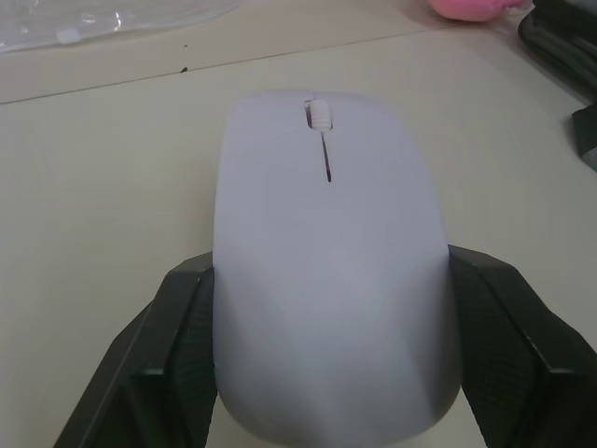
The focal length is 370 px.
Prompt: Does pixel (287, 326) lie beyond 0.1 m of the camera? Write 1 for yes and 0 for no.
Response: 0

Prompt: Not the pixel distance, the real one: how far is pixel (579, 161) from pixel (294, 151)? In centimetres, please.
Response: 18.7 cm

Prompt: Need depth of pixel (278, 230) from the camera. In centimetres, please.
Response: 8.7 cm

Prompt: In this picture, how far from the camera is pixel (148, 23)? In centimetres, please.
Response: 25.9 cm

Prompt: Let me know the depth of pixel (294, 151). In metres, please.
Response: 0.102 m

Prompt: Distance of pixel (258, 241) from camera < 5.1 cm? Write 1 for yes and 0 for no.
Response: 0

